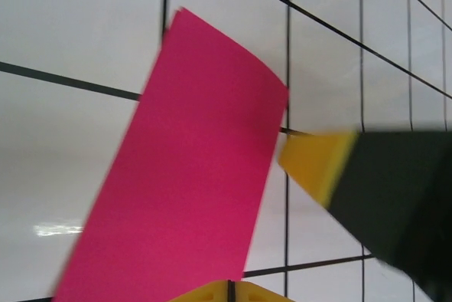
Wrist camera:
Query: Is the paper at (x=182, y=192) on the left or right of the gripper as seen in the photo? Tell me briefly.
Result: I'd say left.
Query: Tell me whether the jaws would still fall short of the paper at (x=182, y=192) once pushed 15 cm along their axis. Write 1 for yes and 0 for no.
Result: 0
